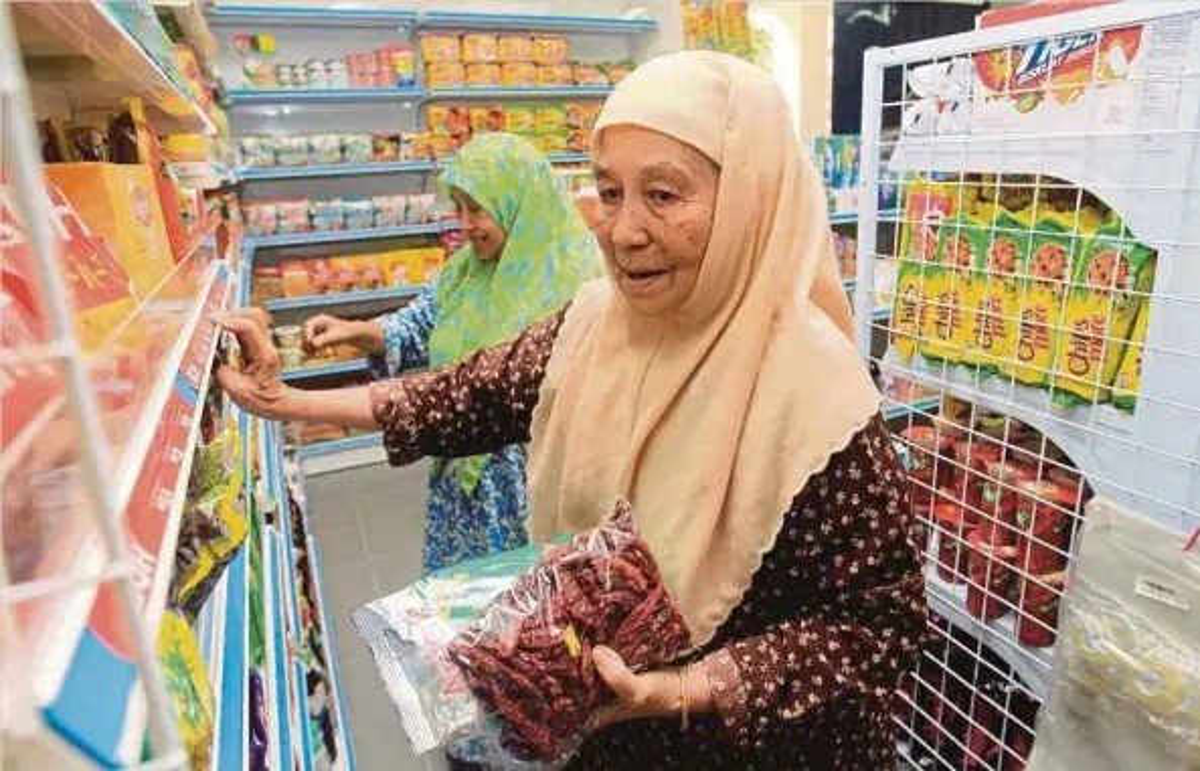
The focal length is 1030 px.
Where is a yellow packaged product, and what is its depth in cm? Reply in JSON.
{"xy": [1101, 314], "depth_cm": 113.1}
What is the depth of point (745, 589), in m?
0.903
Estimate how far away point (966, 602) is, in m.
1.361
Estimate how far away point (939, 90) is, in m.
1.302
